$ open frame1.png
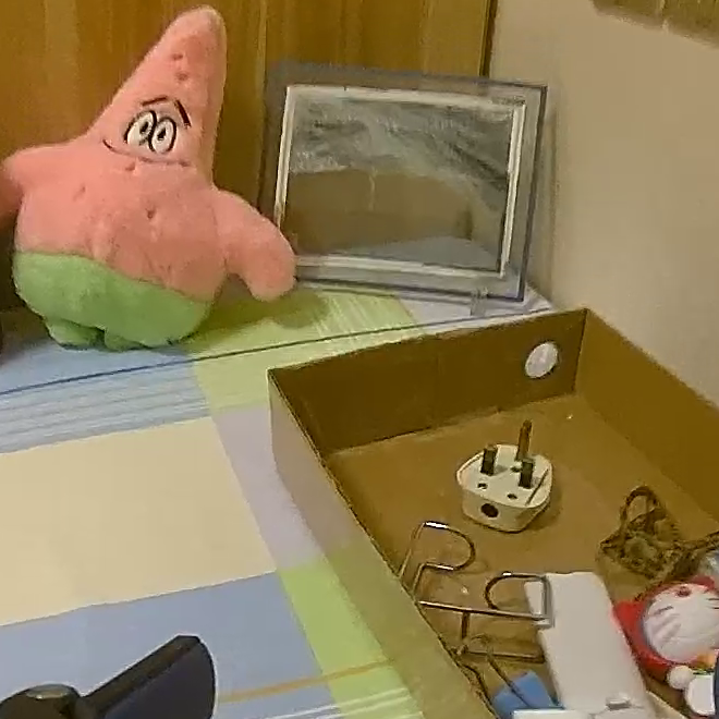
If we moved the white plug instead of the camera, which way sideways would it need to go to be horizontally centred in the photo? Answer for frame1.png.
left
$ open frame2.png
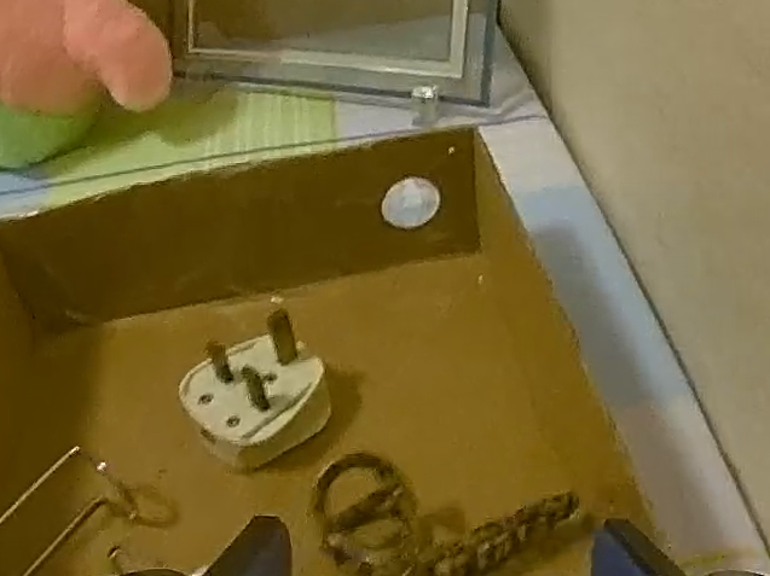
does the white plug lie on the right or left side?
left
